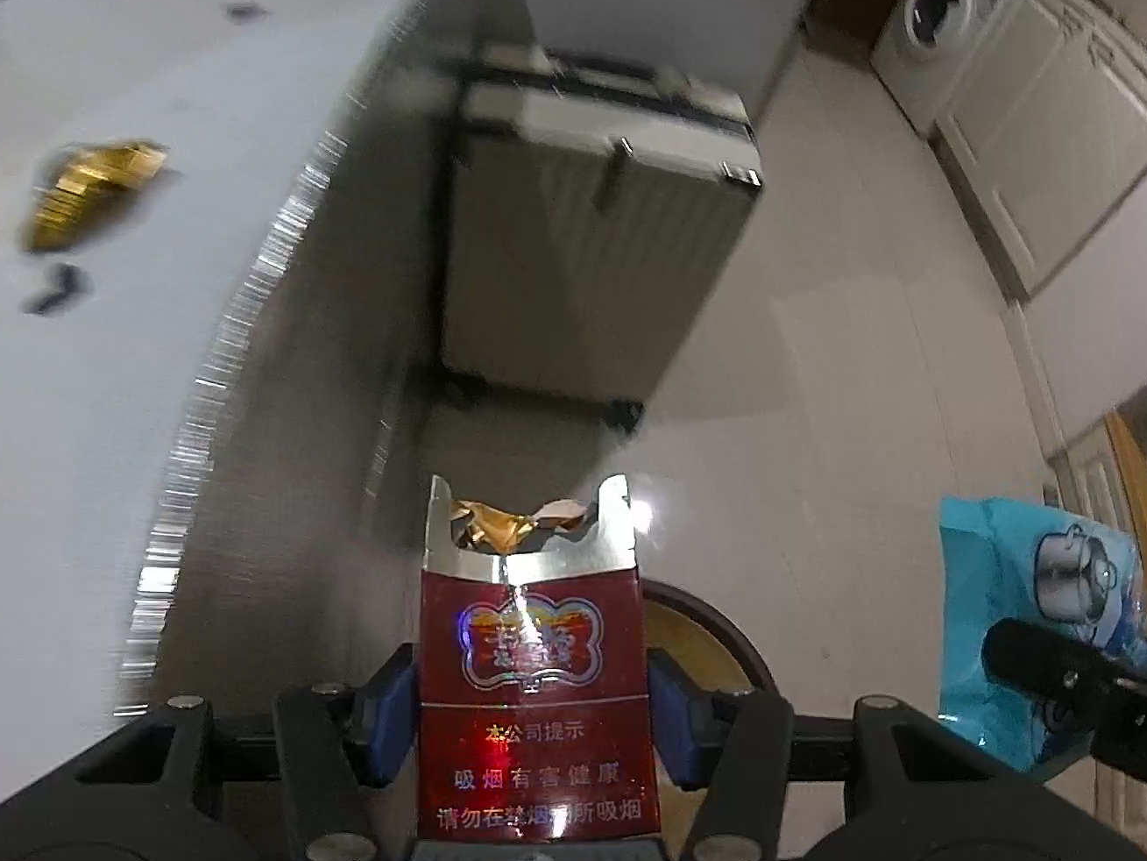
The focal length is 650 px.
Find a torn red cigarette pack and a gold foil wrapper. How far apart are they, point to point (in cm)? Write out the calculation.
Torn red cigarette pack: pixel (532, 658), depth ≈ 13.6 cm
Gold foil wrapper: pixel (89, 189), depth ≈ 20.5 cm
Gap across the image ≈ 25.2 cm
Depth gap = 20.5 - 13.6 = 6.9 cm
Straight-line distance = √(gap across the image² + depth gap²) = √(25.2² + 6.9²) = 26.1 cm
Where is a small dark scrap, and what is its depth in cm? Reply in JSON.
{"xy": [54, 290], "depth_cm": 20.4}
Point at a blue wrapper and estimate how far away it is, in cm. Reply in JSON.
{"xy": [1036, 597], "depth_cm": 15.9}
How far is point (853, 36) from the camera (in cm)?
206.0
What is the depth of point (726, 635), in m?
0.439
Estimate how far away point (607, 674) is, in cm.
13.4
